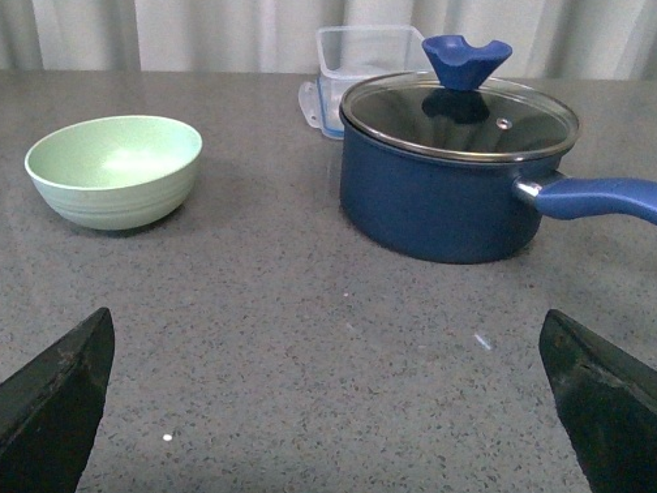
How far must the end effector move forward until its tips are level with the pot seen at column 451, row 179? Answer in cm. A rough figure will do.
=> 22cm
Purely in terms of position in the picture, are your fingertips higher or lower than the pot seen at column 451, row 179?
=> Lower
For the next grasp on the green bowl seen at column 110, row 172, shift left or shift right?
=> Left
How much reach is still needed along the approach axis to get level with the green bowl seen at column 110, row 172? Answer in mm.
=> 334mm
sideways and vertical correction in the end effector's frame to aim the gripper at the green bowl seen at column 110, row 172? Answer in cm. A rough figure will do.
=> 15cm left; 13cm down
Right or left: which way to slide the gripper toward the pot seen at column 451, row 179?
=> Right
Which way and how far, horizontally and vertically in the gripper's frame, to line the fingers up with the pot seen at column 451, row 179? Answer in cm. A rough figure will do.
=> 10cm right; 8cm down
